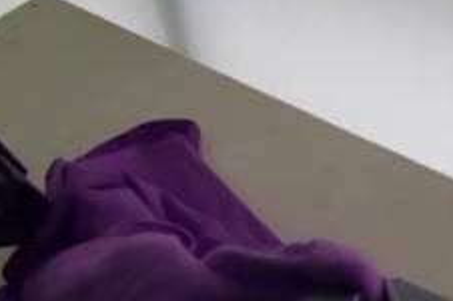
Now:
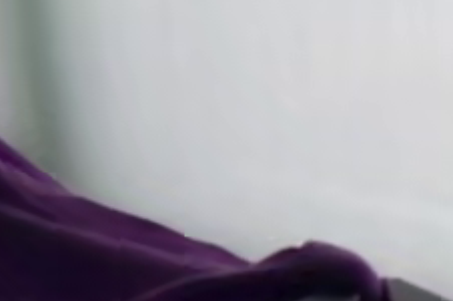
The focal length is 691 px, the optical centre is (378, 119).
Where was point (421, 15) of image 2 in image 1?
out of view
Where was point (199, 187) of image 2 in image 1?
out of view
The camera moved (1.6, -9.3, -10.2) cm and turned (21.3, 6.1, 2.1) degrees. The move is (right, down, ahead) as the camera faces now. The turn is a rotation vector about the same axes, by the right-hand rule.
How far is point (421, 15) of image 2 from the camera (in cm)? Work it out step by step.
In image 1: out of view, so can't triangulate
Depth by eye: about 49.2 cm
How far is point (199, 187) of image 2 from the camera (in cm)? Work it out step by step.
In image 1: out of view, so can't triangulate
Depth by eye: about 65.4 cm
